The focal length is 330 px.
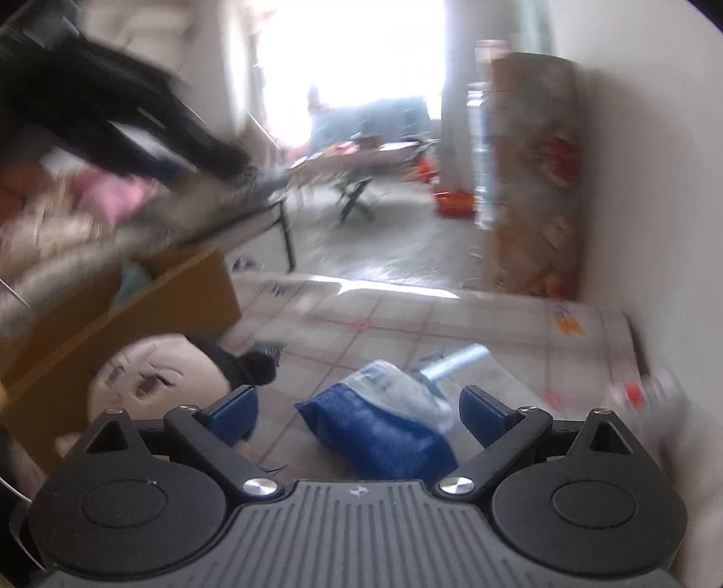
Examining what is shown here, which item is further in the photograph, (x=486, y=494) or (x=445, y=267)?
(x=445, y=267)

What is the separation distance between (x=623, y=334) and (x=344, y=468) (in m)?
0.340

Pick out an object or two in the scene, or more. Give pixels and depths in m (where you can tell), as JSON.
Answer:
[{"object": "blue packet", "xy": [380, 434], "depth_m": 0.213}, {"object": "pale blue box", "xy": [457, 362]}, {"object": "plush doll", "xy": [149, 380], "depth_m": 0.200}]

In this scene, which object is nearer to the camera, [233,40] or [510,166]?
[510,166]

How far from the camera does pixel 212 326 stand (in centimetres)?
43.7

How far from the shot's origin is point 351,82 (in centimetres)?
304.5

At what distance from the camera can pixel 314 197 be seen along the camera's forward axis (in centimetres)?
299.1

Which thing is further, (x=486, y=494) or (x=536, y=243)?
(x=536, y=243)

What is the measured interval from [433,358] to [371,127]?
12.416ft

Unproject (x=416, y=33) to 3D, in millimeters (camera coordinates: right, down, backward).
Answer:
(559, -2702, -2488)

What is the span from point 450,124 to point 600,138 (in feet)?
6.498

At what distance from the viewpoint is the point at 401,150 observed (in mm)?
2304

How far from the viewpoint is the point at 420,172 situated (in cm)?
325.4

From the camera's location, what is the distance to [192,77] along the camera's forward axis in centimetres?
250.5

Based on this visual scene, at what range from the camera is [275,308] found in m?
0.486

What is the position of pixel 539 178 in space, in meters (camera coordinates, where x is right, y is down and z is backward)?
(0.317, -0.228, -0.506)

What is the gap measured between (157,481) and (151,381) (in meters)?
0.185

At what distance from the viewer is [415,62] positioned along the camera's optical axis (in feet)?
8.896
